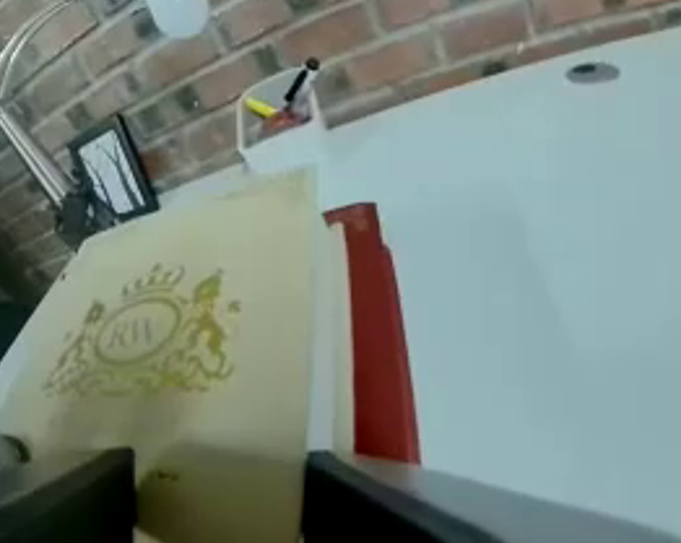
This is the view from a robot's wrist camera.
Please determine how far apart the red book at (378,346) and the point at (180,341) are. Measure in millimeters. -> 93 mm.
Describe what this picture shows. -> A gripper reaches over a white desk against a brick wall, where a cream item with a gold crest lies beside a red book-like object, with a pen holder and a framed tree picture behind them.
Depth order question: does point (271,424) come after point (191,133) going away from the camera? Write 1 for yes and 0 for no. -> 0
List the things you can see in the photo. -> A cream item with a gold crest, a red book-like object, a white holder with pens, a black-framed picture, part of a metal lamp-like stand, a white desk, a brick wall and dark gripper jaws.
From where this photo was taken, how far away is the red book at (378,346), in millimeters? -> 179 mm.
